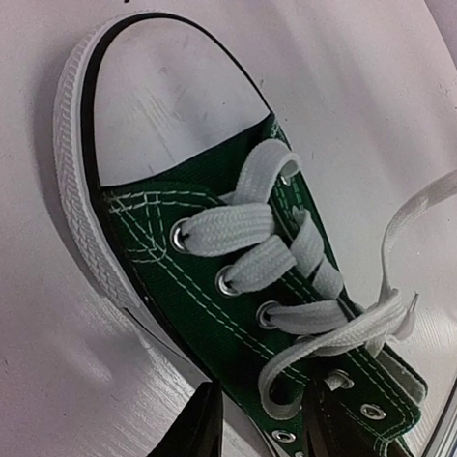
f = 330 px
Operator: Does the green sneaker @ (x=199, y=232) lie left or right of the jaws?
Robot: Left, I think.
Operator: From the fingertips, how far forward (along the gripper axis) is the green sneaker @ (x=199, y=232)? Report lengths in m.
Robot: Close to 0.011 metres.
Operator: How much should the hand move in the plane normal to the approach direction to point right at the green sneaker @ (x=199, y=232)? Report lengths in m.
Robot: The gripper should go 0.017 metres to the left and 0.051 metres up.
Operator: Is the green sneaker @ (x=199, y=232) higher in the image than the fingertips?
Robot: Yes.
